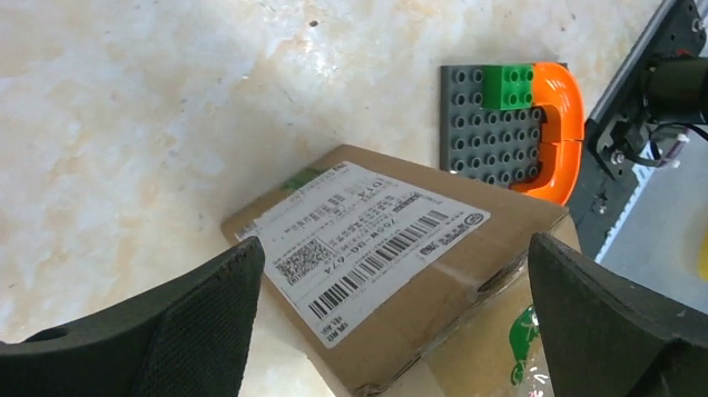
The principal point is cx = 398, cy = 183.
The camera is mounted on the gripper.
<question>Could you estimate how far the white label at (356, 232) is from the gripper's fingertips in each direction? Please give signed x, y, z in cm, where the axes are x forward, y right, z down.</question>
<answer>[6.0, -1.8, 0.2]</answer>
